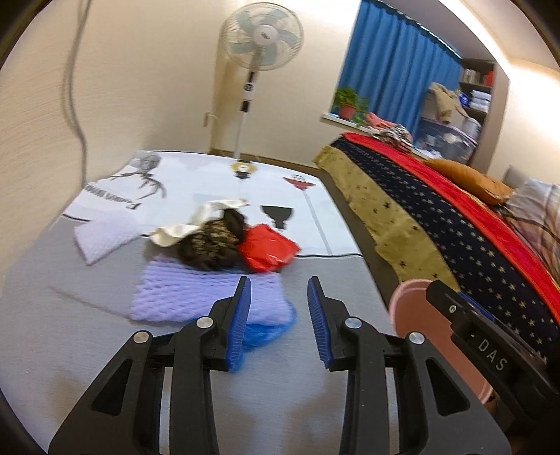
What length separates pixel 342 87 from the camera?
1.735 m

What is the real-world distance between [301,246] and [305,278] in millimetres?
60

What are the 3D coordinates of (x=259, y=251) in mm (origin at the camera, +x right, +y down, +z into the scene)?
(-23, 25, 238)

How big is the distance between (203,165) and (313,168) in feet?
4.112

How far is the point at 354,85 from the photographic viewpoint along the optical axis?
1.741 m

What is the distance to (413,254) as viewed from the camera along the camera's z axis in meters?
0.444

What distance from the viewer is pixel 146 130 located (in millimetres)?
455

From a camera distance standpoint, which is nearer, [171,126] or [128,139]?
[128,139]

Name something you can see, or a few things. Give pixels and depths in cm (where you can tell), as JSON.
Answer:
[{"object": "blue plastic scrap", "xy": [269, 329], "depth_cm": 16.3}, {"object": "purple foam net", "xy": [207, 294]}, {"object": "grey table", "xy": [70, 350]}, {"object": "red plastic bag", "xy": [267, 253], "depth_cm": 23.8}, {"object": "dark patterned wrapper", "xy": [209, 245], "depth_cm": 21.5}, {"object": "cable", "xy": [70, 87]}]

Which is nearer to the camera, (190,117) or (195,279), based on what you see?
(195,279)

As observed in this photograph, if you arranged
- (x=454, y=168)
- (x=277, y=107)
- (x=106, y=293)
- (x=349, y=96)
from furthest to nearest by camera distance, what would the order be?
(x=349, y=96) → (x=277, y=107) → (x=454, y=168) → (x=106, y=293)

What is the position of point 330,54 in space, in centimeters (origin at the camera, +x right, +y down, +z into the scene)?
(34.9, -120.0, 110.2)

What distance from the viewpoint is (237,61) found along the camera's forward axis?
922 millimetres

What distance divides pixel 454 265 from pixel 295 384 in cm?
38.7

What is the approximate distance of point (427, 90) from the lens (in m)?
1.644

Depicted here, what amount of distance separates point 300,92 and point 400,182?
109.7 cm

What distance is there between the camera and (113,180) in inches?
12.36

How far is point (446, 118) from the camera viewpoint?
1491 millimetres
